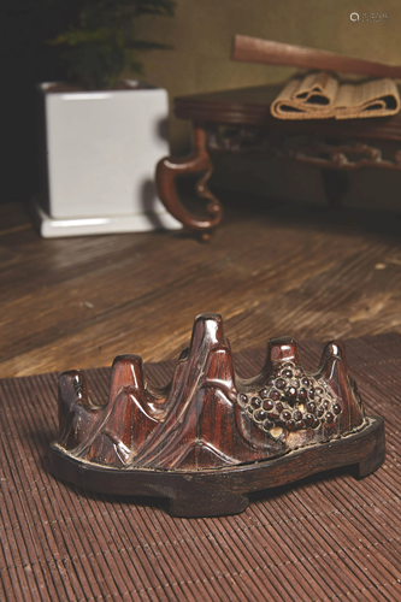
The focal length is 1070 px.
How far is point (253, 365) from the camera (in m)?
0.669
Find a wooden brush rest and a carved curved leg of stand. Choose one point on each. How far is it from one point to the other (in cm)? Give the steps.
Wooden brush rest: pixel (213, 425), depth ~ 53.5 cm
Carved curved leg of stand: pixel (202, 190), depth ~ 88.0 cm
Gap across the image ~ 15.3 cm
Depth gap = 88.0 - 53.5 = 34.5 cm
Straight-line distance = sqrt(gap across the image**2 + depth gap**2) = sqrt(15.3**2 + 34.5**2) = 37.7 cm
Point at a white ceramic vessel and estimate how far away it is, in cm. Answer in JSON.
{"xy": [102, 160], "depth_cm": 91.5}
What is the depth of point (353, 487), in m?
0.563
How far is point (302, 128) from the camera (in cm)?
81.5
